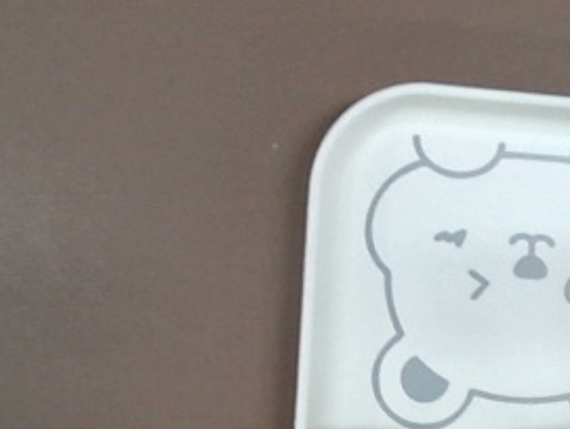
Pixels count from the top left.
estimated 3D distance, pixel x=102, y=356 to pixel x=428, y=198 - 0.109 m
estimated 3D distance, pixel x=568, y=91 to pixel x=419, y=318 - 0.086 m
estimated 3D distance, pixel x=329, y=366 to pixel x=15, y=41 - 0.134 m
measured depth of pixel x=419, y=318 - 0.245 m
pixel x=428, y=198 depth estimate - 0.247 m
pixel x=102, y=356 distance from viewpoint - 0.252 m
pixel x=333, y=120 depth value - 0.254 m
